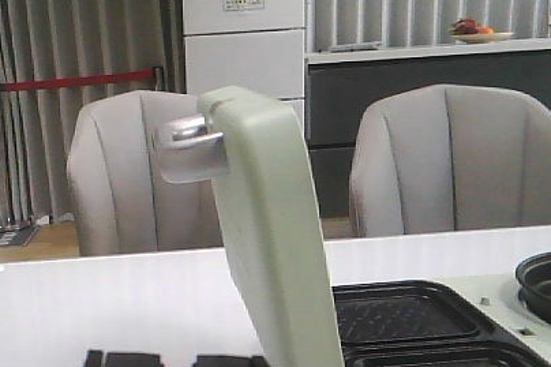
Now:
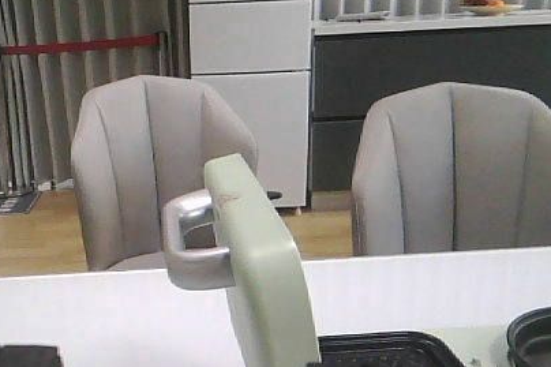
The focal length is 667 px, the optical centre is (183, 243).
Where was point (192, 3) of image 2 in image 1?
[188, 35]
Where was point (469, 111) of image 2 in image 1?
[465, 109]
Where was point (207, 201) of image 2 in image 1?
[201, 121]
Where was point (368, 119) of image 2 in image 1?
[364, 120]
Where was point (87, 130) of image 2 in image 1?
[83, 142]
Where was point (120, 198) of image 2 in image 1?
[117, 211]
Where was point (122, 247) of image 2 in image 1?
hidden
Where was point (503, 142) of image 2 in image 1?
[501, 140]
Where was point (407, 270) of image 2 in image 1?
[409, 247]
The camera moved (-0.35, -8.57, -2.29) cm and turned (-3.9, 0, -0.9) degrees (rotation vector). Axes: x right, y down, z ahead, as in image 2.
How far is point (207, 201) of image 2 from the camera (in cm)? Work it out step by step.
In image 1: (201, 121)
Lens distortion: small
Without the rotation = (201, 121) rotated by (3.9, 0, 0.9) degrees = (204, 74)
Shift in y = 74 − 201 = -127 px
Pixels from centre = 74 − 243 = -169 px
Depth = (focal length × move down − pixels from centre × move ahead) / shift = (667 × (-8.57) − (-169) × (-2.29)) / (-127) = (-5716.19 − 387.01) / (-127) = -6103.2 / (-127) = 48.1 cm
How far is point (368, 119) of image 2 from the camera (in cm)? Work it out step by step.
In image 1: (364, 120)
Lens distortion: small
Without the rotation = (364, 120) rotated by (3.9, 0, 0.9) degrees = (369, 75)
Shift in y = 75 − 119 = -44 px
Pixels from centre = 75 − 243 = -168 px
Depth = (focal length × move down − pixels from centre × move ahead) / shift = (667 × (-8.57) − (-168) × (-2.29)) / (-44) = (-5716.19 − 384.72) / (-44) = -6100.91 / (-44) = 138.7 cm
